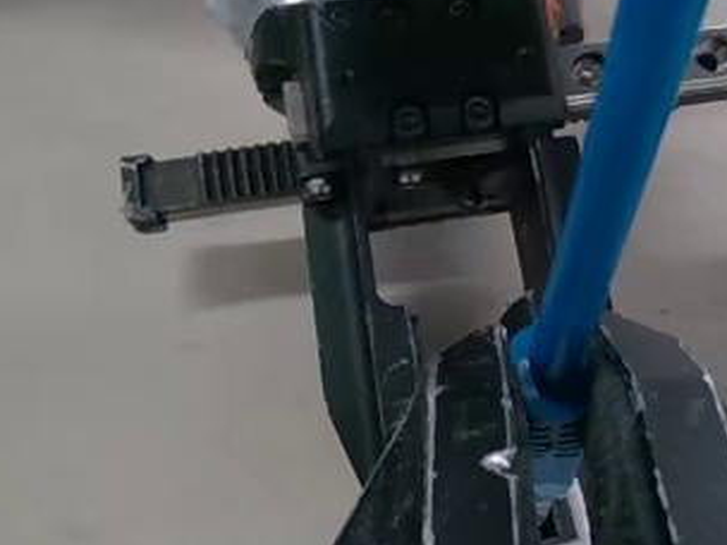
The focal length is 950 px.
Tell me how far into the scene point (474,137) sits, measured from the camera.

13.3 centimeters

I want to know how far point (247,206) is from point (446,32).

5.0 centimeters

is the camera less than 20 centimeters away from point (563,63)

yes

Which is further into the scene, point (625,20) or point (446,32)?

point (446,32)

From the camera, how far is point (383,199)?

14.8 centimeters

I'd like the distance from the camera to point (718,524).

6.3 centimeters

